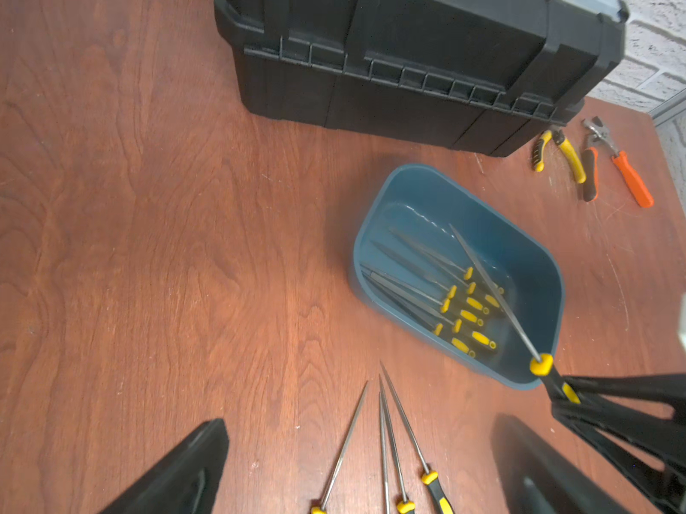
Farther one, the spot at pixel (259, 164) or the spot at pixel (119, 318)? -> spot at pixel (259, 164)
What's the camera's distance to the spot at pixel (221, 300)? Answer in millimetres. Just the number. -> 297
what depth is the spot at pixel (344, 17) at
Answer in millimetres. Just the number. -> 244
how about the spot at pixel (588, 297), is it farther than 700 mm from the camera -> No
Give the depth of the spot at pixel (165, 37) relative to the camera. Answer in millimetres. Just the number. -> 360
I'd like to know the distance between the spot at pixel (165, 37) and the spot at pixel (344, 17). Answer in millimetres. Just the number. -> 247
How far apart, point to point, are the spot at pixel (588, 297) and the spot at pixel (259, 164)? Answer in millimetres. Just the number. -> 501
